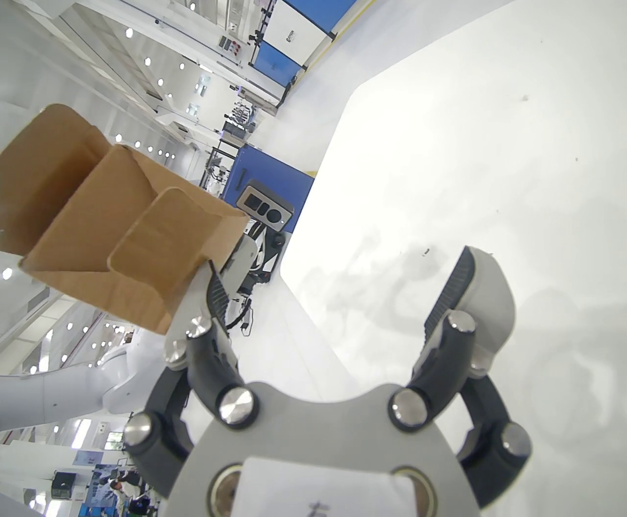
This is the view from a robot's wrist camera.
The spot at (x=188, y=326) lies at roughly 3.3 inches from the camera.
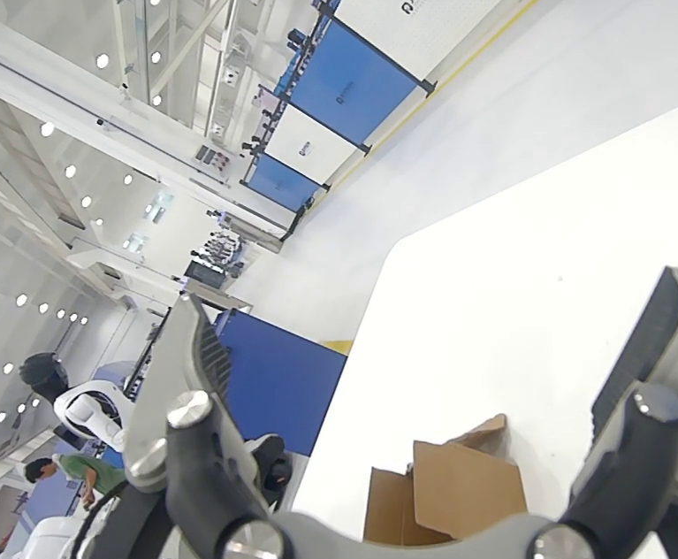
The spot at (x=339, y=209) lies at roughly 191.9 inches from the camera.
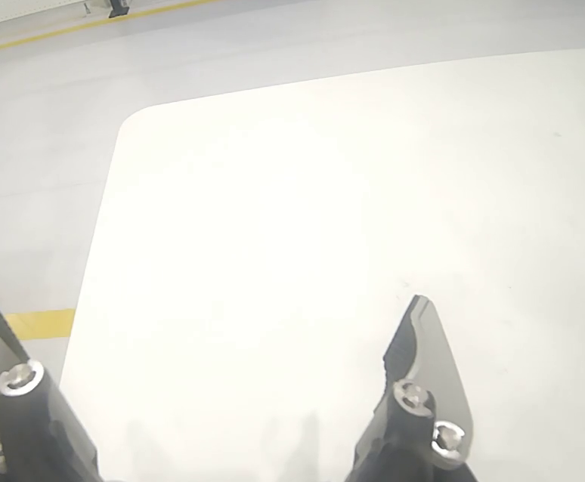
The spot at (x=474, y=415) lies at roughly 10.2 inches from the camera.
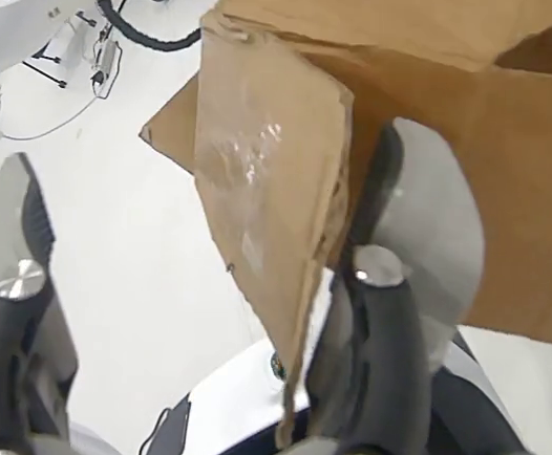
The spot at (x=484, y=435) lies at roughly 3.2 inches from the camera.
